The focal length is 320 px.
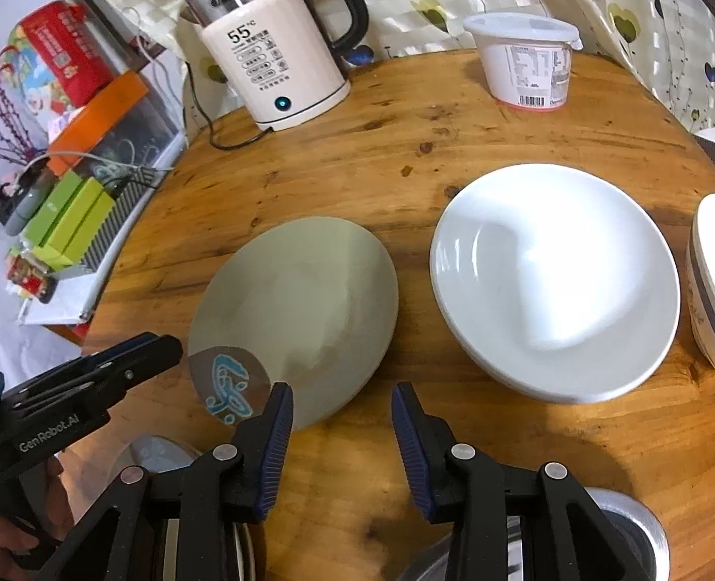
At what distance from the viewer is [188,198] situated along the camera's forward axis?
0.363 m

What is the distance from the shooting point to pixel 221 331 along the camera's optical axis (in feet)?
0.675

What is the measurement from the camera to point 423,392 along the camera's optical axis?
0.513ft

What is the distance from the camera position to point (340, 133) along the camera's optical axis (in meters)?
0.313

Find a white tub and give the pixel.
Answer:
(528, 61)

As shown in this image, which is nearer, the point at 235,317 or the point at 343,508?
the point at 343,508

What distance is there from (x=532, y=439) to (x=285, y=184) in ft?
0.941

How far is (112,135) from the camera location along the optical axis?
440 mm

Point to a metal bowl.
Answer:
[634,542]

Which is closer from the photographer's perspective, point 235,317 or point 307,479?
point 307,479

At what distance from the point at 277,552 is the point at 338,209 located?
0.244 meters

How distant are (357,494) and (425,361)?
0.079m

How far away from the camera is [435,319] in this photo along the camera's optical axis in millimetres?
175

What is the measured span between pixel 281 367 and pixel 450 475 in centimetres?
13.0

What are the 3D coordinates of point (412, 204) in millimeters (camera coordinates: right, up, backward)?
(40, 62, -224)

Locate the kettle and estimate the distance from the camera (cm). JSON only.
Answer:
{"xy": [277, 66], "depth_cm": 29.4}

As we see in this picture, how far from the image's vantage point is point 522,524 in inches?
2.45

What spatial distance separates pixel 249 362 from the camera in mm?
188

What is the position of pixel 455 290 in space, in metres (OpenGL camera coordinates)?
(0.037, 0.000, -0.116)

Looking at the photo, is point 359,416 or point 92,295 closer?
point 359,416

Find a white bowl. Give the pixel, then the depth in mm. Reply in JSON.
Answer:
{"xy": [556, 278], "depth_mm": 133}
